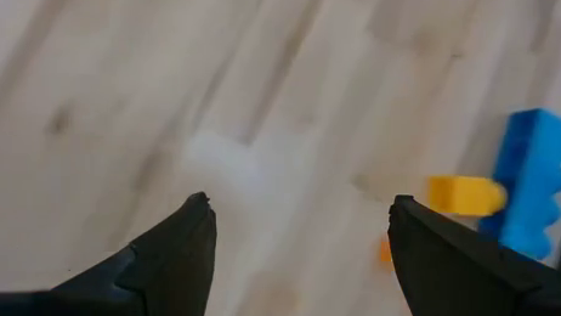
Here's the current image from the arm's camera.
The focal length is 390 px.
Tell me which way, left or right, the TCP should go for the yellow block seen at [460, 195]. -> right
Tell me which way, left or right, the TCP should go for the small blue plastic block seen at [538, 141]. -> right
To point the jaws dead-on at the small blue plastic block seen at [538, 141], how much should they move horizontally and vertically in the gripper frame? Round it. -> right by 23cm; down by 6cm
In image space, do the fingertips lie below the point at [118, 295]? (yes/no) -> no
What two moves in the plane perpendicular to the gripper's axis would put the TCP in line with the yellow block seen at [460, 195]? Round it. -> right by 14cm; down by 9cm
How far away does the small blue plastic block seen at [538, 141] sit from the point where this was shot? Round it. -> 34cm
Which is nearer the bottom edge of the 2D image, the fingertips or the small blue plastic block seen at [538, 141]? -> the fingertips
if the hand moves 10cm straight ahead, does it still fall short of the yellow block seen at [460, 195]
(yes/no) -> yes
